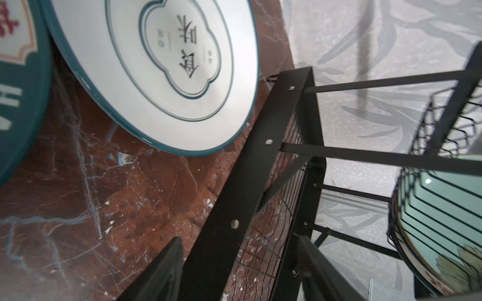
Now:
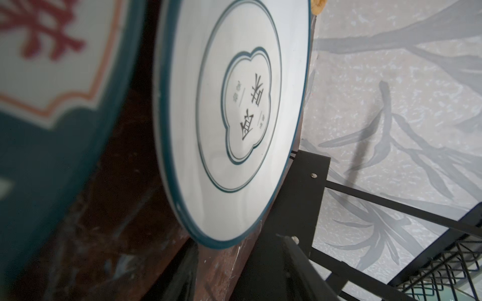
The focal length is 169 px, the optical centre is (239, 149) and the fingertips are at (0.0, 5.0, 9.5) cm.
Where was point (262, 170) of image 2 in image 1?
[232, 99]
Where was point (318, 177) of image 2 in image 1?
[296, 88]
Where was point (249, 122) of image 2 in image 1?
[190, 60]
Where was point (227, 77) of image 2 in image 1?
[143, 28]
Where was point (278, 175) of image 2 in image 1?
[250, 98]
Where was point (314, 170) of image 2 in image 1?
[293, 83]
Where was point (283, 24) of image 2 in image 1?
out of view
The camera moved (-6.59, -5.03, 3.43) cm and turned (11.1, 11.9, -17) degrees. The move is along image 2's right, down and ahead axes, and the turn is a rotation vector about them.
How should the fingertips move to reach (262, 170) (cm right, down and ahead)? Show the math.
Match in image 1: (232, 99)
Lens distortion: small
Corrected for the turn = (232, 99) rotated by (-11.1, -11.9, 17) degrees = (208, 127)
Shift in x = 208 - 262 = -54 px
Pixels from centre = 208 - 239 = -31 px
Depth = (focal length * move right - pixels from centre * move ahead) / shift = (169 * (-6.59) - (-31) * 3.43) / (-54) = (-1113.71 - (-106.33)) / (-54) = -1007.38 / (-54) = 18.7 cm
Right of the camera: about 2.5 cm
Down from the camera: about 2.1 cm
From the fingertips = (right, down, depth) - fingertips = (2.5, 2.1, 18.7) - (0.0, 5.0, 9.5) = (2.5, -2.9, 9.2) cm
Would the fingertips close on that exact spot? no
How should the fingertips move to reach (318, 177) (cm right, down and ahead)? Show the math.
Match in image 1: (296, 88)
Lens distortion: small
Corrected for the turn = (296, 88) rotated by (-11.1, -11.9, 17) degrees = (267, 137)
Shift in x = 267 - 318 = -51 px
Pixels from centre = 267 - 239 = 28 px
Depth = (focal length * move right - pixels from centre * move ahead) / shift = (169 * (-6.59) - 28 * 3.43) / (-51) = (-1113.71 - 96.04) / (-51) = -1209.75 / (-51) = 23.7 cm
Right of the camera: about 11.1 cm
Down from the camera: about 3.6 cm
From the fingertips = (right, down, depth) - fingertips = (11.1, 3.6, 23.7) - (0.0, 5.0, 9.5) = (11.1, -1.4, 14.2) cm
Would the fingertips close on that exact spot? no
